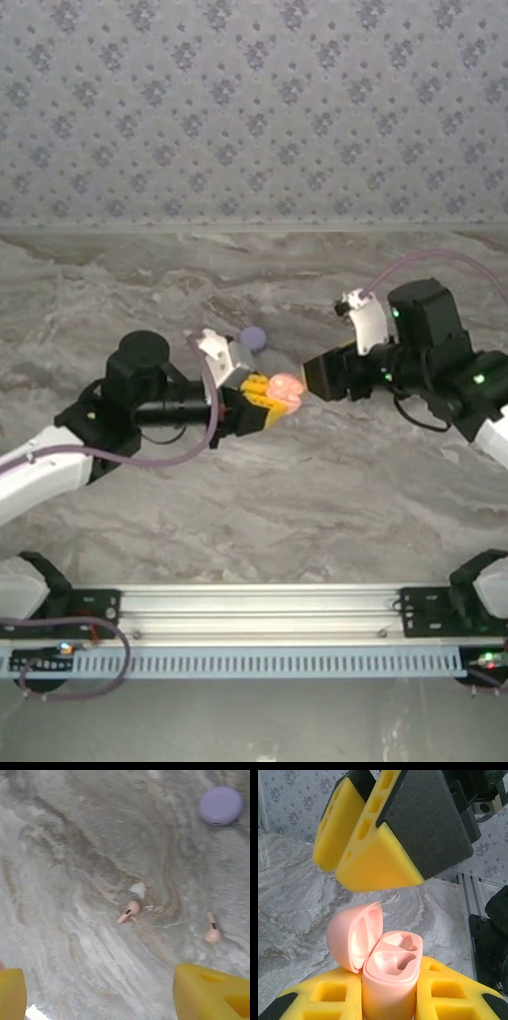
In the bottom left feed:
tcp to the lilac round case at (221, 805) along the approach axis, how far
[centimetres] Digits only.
28.0
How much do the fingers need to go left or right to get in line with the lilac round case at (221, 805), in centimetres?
right by 14.8
